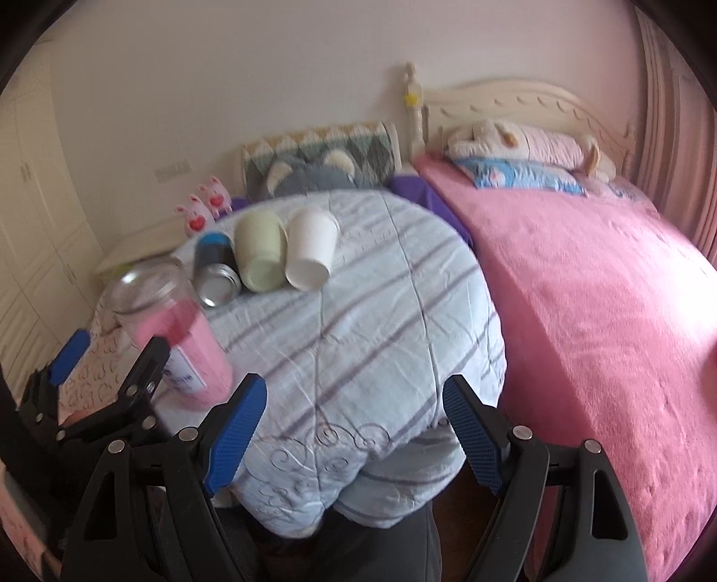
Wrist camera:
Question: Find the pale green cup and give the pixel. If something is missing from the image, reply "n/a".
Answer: column 259, row 252

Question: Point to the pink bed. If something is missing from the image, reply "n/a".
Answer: column 581, row 291

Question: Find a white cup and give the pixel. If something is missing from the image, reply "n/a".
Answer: column 311, row 252

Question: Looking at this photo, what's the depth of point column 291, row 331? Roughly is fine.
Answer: Approximately 29 cm.

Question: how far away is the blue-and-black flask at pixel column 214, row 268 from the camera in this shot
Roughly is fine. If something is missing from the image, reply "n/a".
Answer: Approximately 31 cm.

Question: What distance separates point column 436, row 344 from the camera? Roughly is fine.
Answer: Approximately 26 cm.

